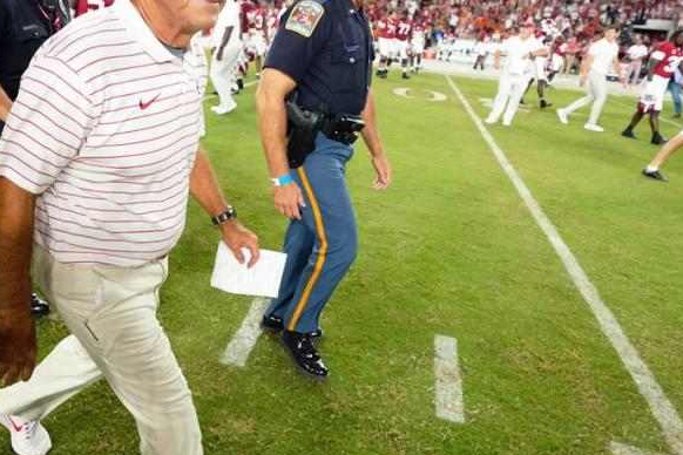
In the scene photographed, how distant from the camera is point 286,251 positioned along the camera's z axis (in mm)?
3362

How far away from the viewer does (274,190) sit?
9.56 feet

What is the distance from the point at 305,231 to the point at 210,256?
59.4 inches

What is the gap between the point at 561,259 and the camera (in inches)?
214

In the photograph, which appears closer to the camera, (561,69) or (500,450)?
(500,450)

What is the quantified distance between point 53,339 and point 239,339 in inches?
47.0

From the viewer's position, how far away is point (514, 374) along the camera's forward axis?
3.57 meters

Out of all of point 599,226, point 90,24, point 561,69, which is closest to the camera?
point 90,24

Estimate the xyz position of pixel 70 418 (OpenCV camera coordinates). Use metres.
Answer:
(-1.40, 0.99, 2.56)

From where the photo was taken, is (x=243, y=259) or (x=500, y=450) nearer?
(x=243, y=259)

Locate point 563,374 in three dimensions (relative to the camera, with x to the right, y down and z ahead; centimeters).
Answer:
(138, 93, 367)

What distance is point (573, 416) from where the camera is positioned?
3.29 metres

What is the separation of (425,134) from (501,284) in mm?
5593

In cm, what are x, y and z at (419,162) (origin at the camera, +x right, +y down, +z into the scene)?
(111, -99, 810)

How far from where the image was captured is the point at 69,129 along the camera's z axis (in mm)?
1381

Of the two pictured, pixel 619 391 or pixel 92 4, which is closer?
pixel 619 391

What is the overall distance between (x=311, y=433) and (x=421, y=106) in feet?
35.9

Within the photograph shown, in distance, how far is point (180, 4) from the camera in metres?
1.53

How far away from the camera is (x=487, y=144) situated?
971cm

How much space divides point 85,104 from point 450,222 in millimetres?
4987

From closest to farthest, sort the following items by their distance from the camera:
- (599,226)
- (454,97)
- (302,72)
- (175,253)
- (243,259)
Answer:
1. (243,259)
2. (302,72)
3. (175,253)
4. (599,226)
5. (454,97)

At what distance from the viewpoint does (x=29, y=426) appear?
2.23 metres

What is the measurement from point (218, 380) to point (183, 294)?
39.5 inches
